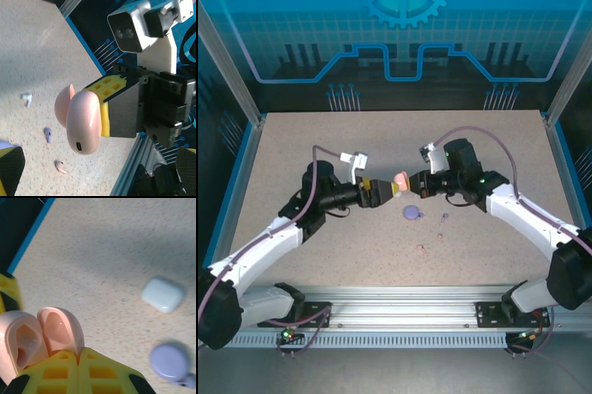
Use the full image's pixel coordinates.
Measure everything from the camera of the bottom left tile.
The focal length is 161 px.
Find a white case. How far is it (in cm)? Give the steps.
Position in the image: (163, 294)
Opposite edges: (146, 283), (179, 304)
Apparent size = √((179 - 146)² + (304 - 283)²) = 39 px
True size ≈ 5.9 cm
Distance from the camera = focal length · true size / apparent size = 161 · 5.9 / 39 = 24.4 cm
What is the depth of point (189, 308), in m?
0.239
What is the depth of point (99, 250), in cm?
38.4
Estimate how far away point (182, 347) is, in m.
0.230
